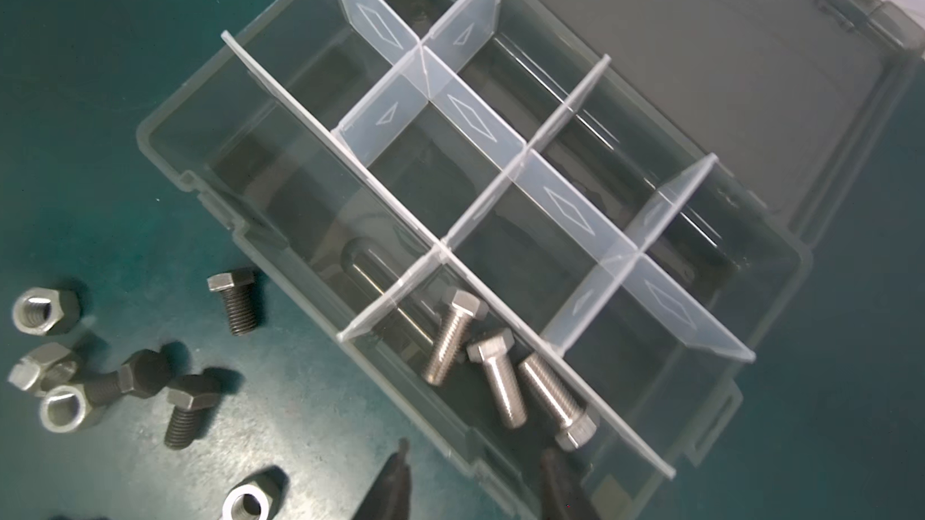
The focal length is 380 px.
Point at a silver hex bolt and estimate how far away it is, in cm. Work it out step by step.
Location: (487, 351)
Edges: (486, 335), (518, 427)
Apparent span = √((518 − 486)² + (427 − 335)²) = 97 px
Actual span ≈ 5.1 cm
Depth = focal length × actual span ÷ apparent span = 380 × 5.1 ÷ 97 = 20.0 cm
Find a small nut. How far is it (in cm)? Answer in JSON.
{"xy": [46, 309], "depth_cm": 21.7}
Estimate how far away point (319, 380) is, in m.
0.226
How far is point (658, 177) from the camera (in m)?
0.243
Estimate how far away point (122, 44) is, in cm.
24.8
